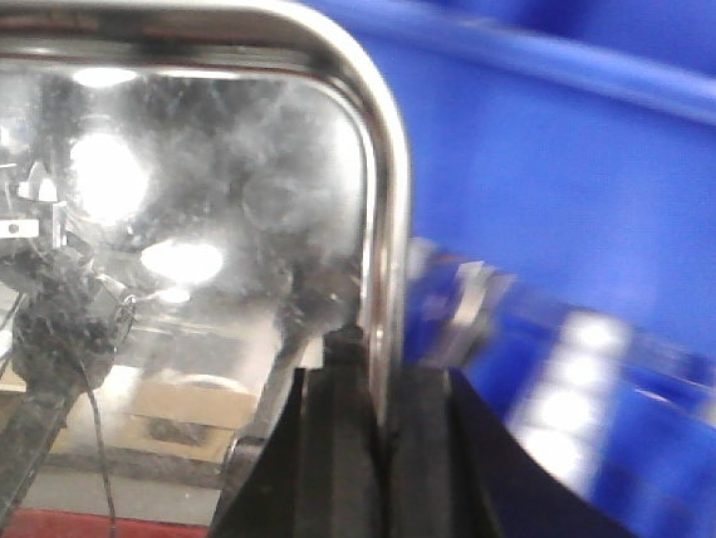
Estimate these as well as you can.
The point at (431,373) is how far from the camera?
0.115 m

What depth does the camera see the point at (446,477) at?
0.093 m

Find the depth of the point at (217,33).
0.144 m

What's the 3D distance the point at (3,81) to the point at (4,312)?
0.060 m

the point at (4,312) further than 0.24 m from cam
No

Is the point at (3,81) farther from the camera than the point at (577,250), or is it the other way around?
The point at (577,250)

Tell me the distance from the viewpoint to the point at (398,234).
0.139 m

